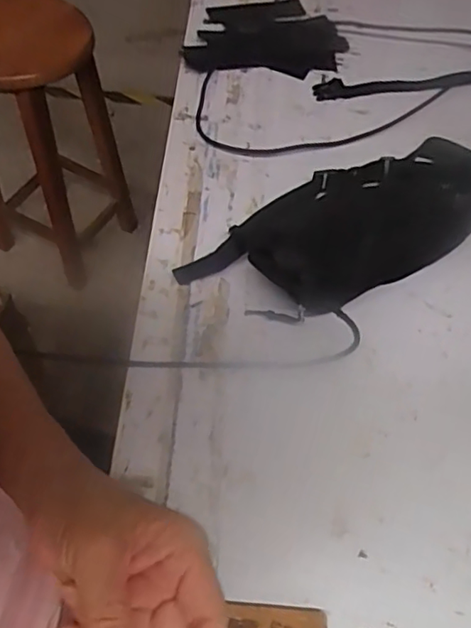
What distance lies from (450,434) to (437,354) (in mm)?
88

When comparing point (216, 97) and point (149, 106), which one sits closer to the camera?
point (216, 97)

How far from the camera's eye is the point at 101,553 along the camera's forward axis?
233 mm

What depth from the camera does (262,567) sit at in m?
0.442

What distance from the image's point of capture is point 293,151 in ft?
2.373

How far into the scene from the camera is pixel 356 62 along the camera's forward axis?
84.5cm

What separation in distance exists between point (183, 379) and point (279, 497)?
0.142m

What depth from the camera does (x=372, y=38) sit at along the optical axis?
0.883 metres

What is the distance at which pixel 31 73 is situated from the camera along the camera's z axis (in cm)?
106.4

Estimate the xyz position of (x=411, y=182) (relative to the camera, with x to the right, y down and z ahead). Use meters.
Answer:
(0.204, -0.150, 0.670)

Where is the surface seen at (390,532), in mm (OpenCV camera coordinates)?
(132, 187, 463)

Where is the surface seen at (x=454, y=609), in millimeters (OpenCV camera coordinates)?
(175, 237, 431)

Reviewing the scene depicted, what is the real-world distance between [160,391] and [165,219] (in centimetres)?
22.2

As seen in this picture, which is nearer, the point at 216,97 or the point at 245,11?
the point at 216,97

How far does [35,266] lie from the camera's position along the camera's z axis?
5.433ft

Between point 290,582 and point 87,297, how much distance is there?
132.0cm

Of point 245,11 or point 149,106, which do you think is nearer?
point 245,11

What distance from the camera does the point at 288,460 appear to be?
49.2 cm

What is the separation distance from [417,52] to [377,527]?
71.2 cm

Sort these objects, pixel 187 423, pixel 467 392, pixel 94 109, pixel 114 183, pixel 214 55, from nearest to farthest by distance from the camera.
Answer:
pixel 187 423
pixel 467 392
pixel 214 55
pixel 94 109
pixel 114 183

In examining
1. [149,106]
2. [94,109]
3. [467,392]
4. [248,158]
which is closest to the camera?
[467,392]

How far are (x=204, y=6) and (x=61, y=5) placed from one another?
1.491 feet

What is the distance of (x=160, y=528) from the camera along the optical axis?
0.244 meters
